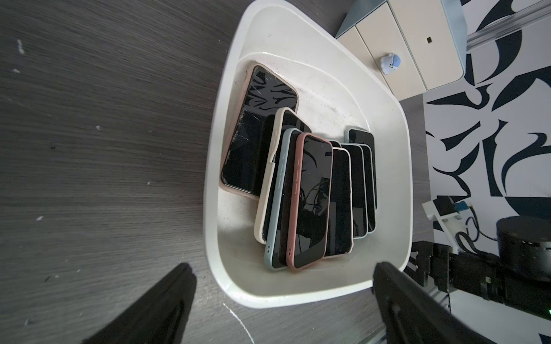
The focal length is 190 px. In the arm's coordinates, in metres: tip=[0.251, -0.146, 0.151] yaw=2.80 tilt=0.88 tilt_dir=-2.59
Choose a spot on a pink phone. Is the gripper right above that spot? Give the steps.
Pink phone: pixel (308, 216)
Where the gripper would land: (201, 236)
Offset right in the picture ≈ 0.106 m
Offset up in the picture ≈ 0.018 m
Picture right, in the arm's axes = (cos(yaw), sin(yaw)) = (cos(2.80), sin(2.80)) = (-0.942, 0.335)
Picture up, in the arm's axes = (-sin(yaw), cos(yaw)) = (-0.335, -0.942)
Move = offset right * picture right + offset up * picture up = 0.106 * (-0.942, 0.335) + 0.018 * (-0.335, -0.942) = (-0.106, 0.019) m
Target = tip + move = (0.251, -0.146) + (-0.106, 0.019) = (0.145, -0.127) m
Distance to move = sqrt((-0.106)^2 + 0.019^2) = 0.108 m
Lined up (within 0.02 m)? 0.108 >= 0.02, so no
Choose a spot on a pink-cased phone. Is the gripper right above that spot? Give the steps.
Pink-cased phone: pixel (299, 153)
Where the gripper would land: (201, 236)
Offset right in the picture ≈ 0.085 m
Offset up in the picture ≈ 0.084 m
Picture right, in the arm's axes = (cos(yaw), sin(yaw)) = (cos(2.80), sin(2.80)) = (-0.942, 0.335)
Picture up, in the arm's axes = (-sin(yaw), cos(yaw)) = (-0.335, -0.942)
Move = offset right * picture right + offset up * picture up = 0.085 * (-0.942, 0.335) + 0.084 * (-0.335, -0.942) = (-0.108, -0.051) m
Target = tip + move = (0.251, -0.146) + (-0.108, -0.051) = (0.143, -0.197) m
Distance to move = sqrt((-0.108)^2 + (-0.051)^2) = 0.119 m
Lined up (within 0.02 m)? 0.119 >= 0.02, so no
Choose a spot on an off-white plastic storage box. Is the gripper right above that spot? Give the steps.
Off-white plastic storage box: pixel (345, 98)
Where the gripper would land: (201, 236)
Offset right in the picture ≈ 0.230 m
Offset up in the picture ≈ 0.208 m
Picture right, in the arm's axes = (cos(yaw), sin(yaw)) = (cos(2.80), sin(2.80)) = (-0.942, 0.335)
Picture up, in the arm's axes = (-sin(yaw), cos(yaw)) = (-0.335, -0.942)
Move = offset right * picture right + offset up * picture up = 0.230 * (-0.942, 0.335) + 0.208 * (-0.335, -0.942) = (-0.286, -0.119) m
Target = tip + move = (0.251, -0.146) + (-0.286, -0.119) = (-0.035, -0.265) m
Distance to move = sqrt((-0.286)^2 + (-0.119)^2) = 0.310 m
Lined up (within 0.02 m)? 0.310 >= 0.02, so no
